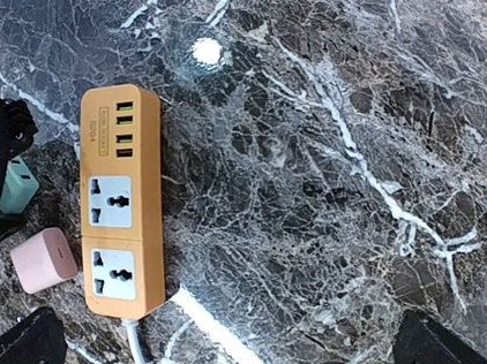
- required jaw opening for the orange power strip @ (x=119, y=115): 5.6 centimetres
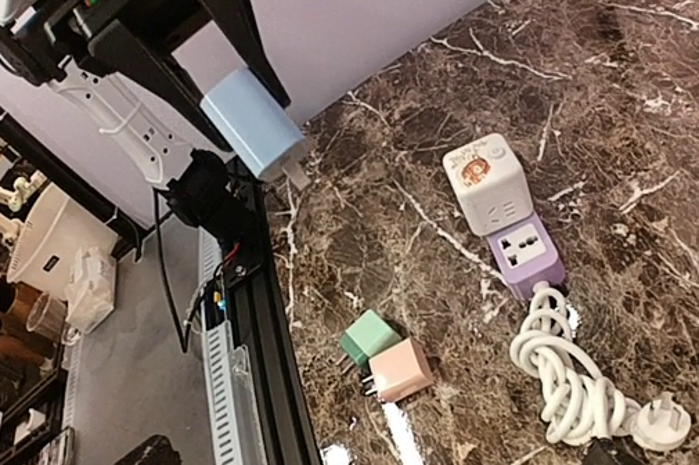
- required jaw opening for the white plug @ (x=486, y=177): 5.7 centimetres
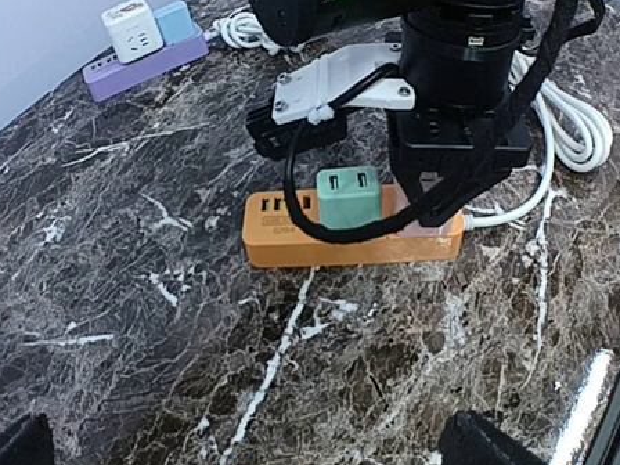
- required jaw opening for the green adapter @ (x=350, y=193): 3.9 centimetres
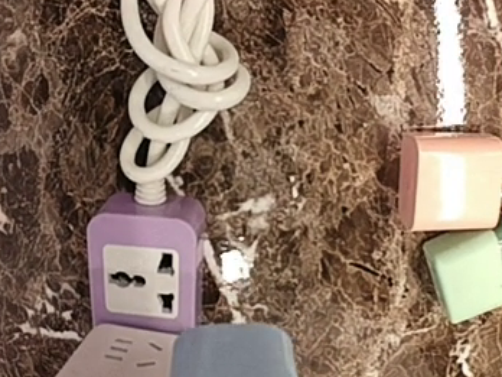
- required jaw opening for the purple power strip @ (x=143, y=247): 4.9 centimetres
